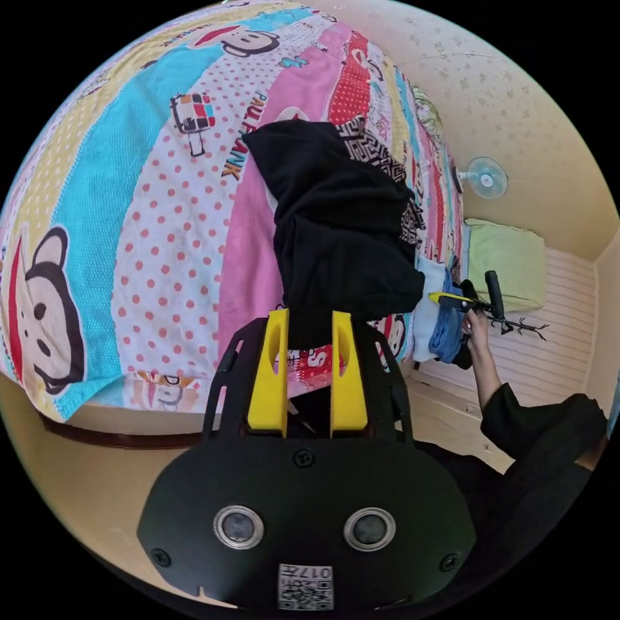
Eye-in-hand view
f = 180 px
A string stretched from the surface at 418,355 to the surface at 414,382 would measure 1.97 meters.
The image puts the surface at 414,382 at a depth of 2.01 meters.
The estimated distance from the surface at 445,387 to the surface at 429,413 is 0.95 meters.
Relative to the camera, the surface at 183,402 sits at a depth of 0.13 meters.
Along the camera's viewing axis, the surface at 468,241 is 1.35 meters out.
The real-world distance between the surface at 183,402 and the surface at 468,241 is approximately 2.26 meters.
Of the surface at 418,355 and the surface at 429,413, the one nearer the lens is the surface at 418,355.
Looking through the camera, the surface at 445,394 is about 1.65 meters away.
